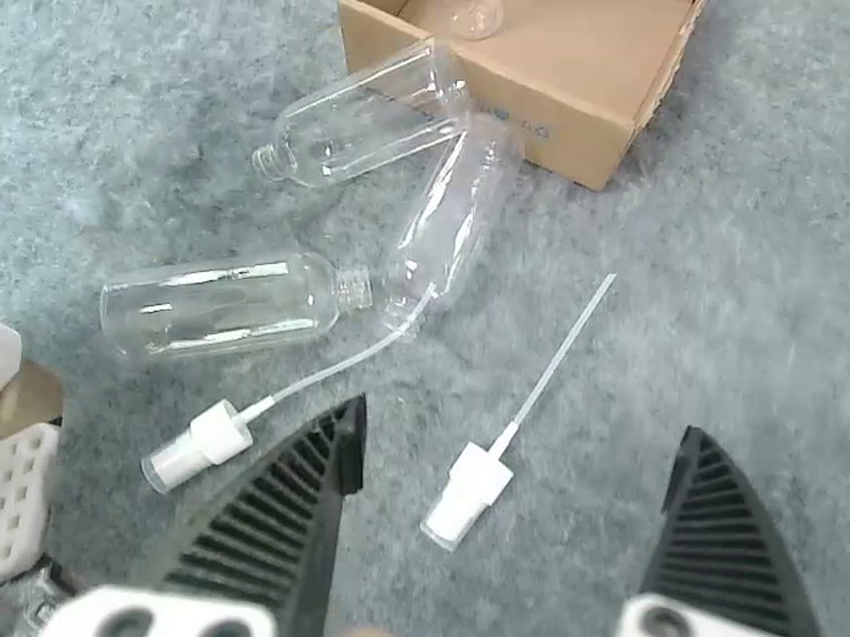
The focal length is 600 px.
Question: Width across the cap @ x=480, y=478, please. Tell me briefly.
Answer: About 18 millimetres, judging by the image.

